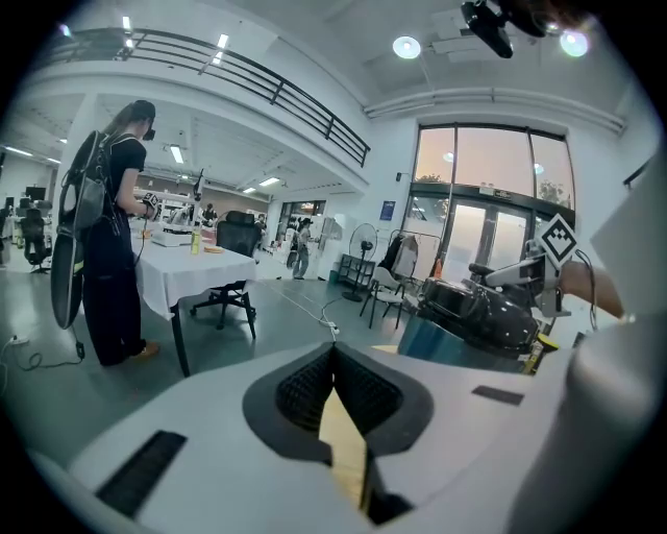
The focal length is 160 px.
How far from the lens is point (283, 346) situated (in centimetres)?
129.6

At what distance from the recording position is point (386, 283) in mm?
2261

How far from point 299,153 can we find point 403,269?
288.4 cm

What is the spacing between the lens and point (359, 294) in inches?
132.52

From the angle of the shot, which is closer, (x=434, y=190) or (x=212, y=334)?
(x=212, y=334)

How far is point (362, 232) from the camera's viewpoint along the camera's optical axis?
11.261 feet

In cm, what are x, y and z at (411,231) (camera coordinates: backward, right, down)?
(-326.4, 176.5, -81.1)

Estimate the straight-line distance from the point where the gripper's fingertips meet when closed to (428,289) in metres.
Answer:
0.231

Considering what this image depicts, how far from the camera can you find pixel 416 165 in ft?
10.180

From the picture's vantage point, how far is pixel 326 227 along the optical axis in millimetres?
3997

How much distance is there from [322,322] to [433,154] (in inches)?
166.10

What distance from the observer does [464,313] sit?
0.185 m

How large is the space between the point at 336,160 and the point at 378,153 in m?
1.461

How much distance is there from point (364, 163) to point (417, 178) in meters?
1.462

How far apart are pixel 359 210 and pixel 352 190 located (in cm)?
54.1

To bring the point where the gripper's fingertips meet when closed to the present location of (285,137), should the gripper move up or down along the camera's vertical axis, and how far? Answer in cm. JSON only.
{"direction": "up", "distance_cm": 213.7}

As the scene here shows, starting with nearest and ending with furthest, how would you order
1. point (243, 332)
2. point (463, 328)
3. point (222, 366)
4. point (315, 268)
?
point (463, 328) → point (222, 366) → point (243, 332) → point (315, 268)

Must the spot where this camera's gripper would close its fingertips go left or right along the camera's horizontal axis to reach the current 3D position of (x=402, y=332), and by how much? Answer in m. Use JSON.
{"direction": "right", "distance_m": 0.992}

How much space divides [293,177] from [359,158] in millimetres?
1963

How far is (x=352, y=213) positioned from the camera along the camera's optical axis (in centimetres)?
399.7

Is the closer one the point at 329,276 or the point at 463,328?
the point at 463,328

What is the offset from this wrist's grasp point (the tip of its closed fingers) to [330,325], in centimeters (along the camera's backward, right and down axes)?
(-167.3, -2.3, 63.7)

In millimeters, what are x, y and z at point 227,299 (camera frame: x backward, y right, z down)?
(-1439, -1078, 338)

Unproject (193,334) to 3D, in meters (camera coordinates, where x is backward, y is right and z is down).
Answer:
(-1.031, -1.191, 0.577)

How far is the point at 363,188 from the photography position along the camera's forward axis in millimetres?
3647

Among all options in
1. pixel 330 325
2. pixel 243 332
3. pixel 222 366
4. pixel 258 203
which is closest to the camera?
pixel 222 366

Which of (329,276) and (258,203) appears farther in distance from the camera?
(258,203)
